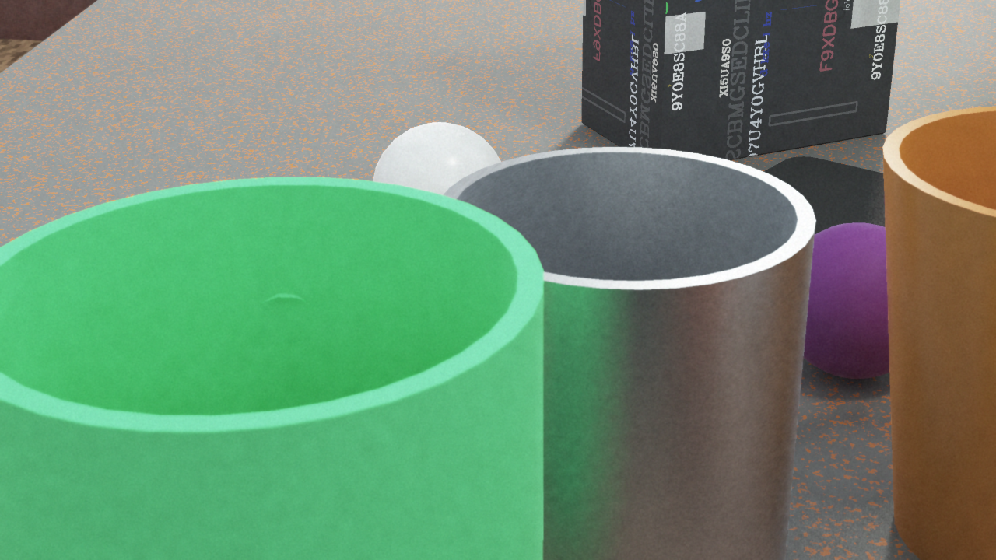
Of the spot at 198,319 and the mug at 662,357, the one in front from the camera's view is the spot at 198,319.
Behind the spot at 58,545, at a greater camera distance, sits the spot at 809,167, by 332 mm.
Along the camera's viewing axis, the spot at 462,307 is 185 mm out.
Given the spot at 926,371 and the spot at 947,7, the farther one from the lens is the spot at 947,7.
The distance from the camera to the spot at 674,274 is 287 mm.
